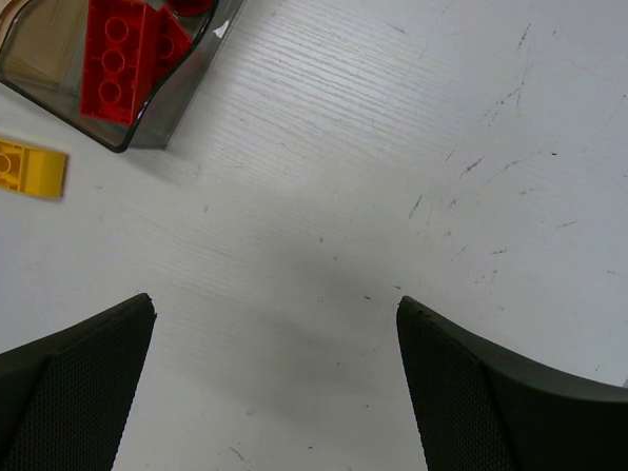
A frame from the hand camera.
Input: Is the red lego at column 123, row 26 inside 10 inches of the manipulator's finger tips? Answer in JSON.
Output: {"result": true}
